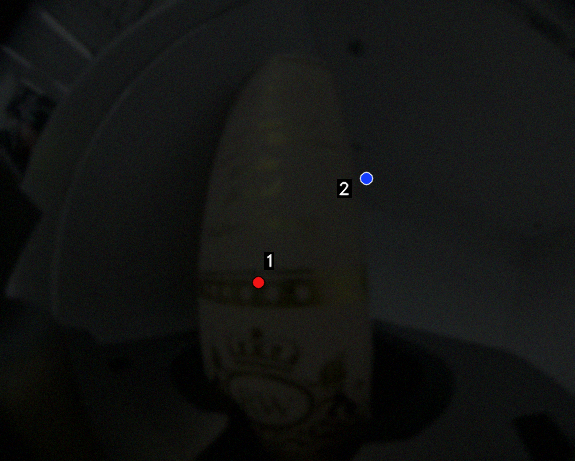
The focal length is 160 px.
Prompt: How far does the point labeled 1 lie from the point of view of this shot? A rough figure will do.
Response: ~4 cm

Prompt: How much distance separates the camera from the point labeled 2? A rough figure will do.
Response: ~23 cm

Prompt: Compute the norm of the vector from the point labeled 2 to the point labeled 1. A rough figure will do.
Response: ~25 cm

